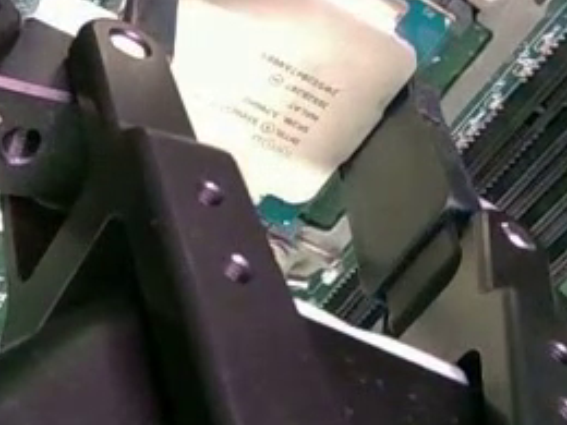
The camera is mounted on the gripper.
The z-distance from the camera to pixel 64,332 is 7.4 cm.
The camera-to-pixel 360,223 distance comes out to 15.0 cm.
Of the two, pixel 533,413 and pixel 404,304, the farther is pixel 404,304.
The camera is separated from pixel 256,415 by 6.8 cm.
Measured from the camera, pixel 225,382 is 6.9 cm away.
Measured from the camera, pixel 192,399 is 6.9 cm away.
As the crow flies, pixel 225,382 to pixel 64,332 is 1.5 cm.
